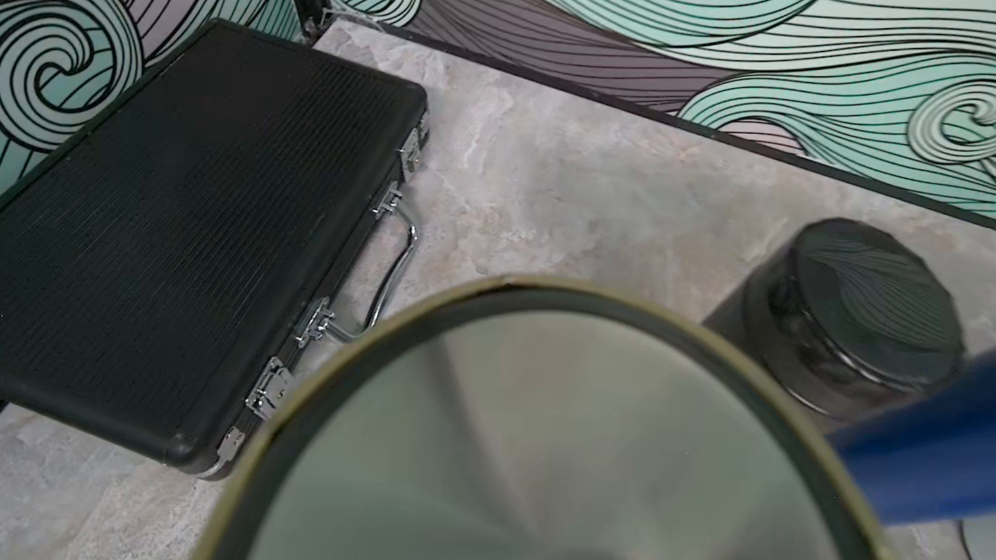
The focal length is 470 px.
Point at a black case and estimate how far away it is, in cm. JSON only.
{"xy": [115, 301], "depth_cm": 28.2}
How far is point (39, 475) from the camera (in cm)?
28.2
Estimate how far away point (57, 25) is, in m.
0.32
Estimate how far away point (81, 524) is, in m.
0.27
